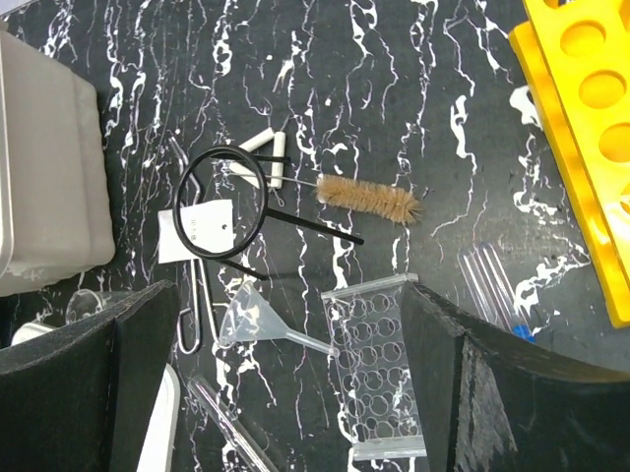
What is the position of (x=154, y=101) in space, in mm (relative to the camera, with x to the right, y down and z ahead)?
(-194, -162, 512)

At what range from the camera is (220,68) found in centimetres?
47.2

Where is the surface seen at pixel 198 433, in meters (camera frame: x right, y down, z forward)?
(-0.121, 0.204, 0.435)

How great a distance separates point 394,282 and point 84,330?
0.289 meters

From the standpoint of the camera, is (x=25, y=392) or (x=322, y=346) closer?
(x=25, y=392)

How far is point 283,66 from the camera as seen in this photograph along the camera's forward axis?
0.436 metres

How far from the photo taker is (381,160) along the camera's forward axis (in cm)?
37.9

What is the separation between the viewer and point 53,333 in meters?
0.095

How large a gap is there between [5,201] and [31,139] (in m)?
0.084

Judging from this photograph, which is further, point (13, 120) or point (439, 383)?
point (13, 120)

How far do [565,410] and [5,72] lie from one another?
54.0 cm

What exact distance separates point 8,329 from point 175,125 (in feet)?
1.294

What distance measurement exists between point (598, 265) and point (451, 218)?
0.106m

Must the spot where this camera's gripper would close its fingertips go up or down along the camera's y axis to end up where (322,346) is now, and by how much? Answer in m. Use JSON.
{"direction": "down", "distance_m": 0.079}

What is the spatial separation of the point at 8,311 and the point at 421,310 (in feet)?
2.221

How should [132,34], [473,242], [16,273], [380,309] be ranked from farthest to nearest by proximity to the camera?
[132,34] → [16,273] → [380,309] → [473,242]

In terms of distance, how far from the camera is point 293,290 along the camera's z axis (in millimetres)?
404

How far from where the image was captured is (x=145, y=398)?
118 mm

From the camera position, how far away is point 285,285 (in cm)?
40.9

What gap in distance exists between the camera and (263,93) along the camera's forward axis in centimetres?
44.3

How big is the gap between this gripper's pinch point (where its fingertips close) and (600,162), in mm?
190

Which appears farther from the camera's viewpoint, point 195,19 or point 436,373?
point 195,19

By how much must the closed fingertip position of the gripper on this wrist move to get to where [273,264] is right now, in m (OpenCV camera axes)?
(-0.031, 0.008, 0.268)

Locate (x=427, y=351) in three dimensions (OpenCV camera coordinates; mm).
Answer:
(31, 31, 116)

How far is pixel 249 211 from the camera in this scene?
435 mm

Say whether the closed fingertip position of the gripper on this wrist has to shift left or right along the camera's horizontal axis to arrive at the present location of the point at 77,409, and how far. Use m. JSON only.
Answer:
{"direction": "left", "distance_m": 0.037}

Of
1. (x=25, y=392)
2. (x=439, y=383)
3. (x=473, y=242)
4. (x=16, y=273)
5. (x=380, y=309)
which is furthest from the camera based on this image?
(x=16, y=273)
